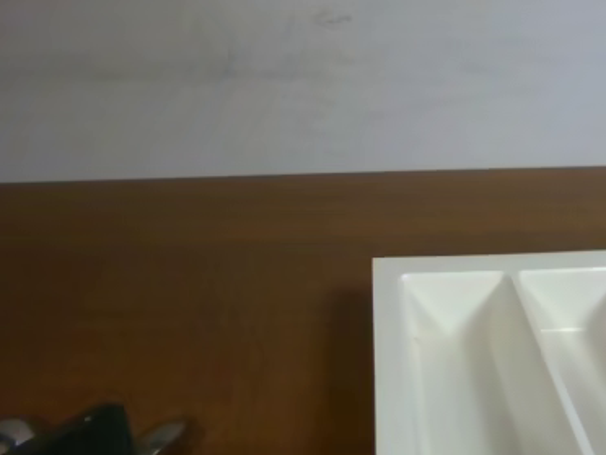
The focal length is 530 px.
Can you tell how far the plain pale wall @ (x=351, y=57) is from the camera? 0.550 meters
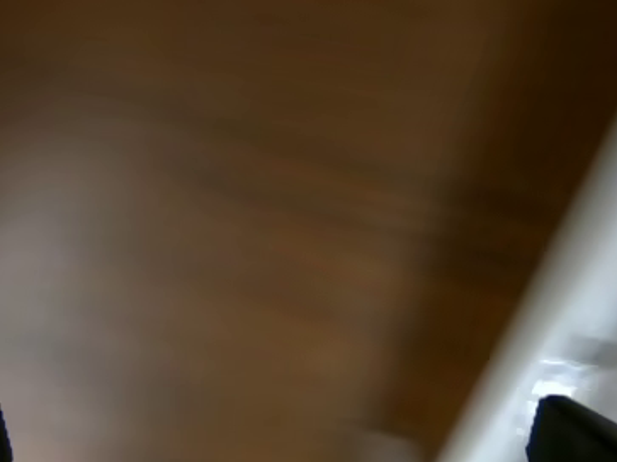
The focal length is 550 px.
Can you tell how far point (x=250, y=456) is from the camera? 0.327 meters
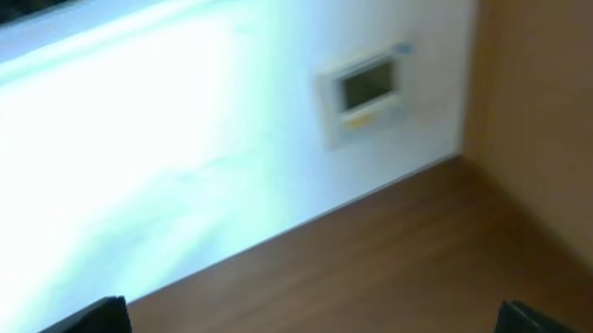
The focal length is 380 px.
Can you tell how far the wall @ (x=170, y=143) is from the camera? 0.447 meters
